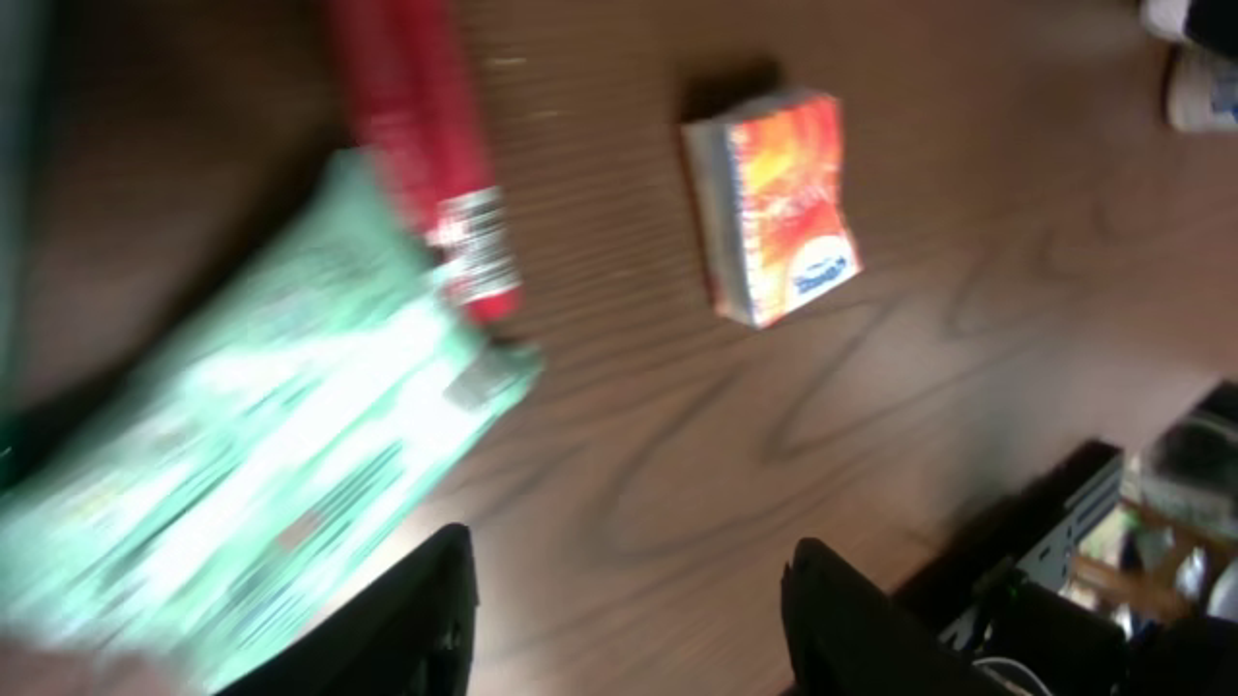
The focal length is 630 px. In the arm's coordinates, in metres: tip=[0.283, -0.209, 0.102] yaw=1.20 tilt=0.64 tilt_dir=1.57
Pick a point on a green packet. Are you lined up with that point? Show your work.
Green packet: at (200, 519)
Where the gripper would land, going straight down: (437, 414)
Error right in the picture ≈ -0.054 m
Error up in the picture ≈ -0.017 m
Picture right, in the arm's axes = (cos(yaw), sin(yaw)) = (cos(1.20), sin(1.20)) = (0.362, 0.932)
Picture up, in the arm's axes = (-sin(yaw), cos(yaw)) = (-0.932, 0.362)
Move = error right × picture right + error up × picture up = -0.054 × (0.362, 0.932) + (-0.017) × (-0.932, 0.362) = (-0.004, -0.056) m
Target = tip + move = (0.283, -0.209) + (-0.004, -0.056) = (0.279, -0.265) m
Distance to move = √((-0.004)² + (-0.056)²) = 0.056 m
Lined up (within 0.02 m)? 0.056 ≥ 0.02, so no
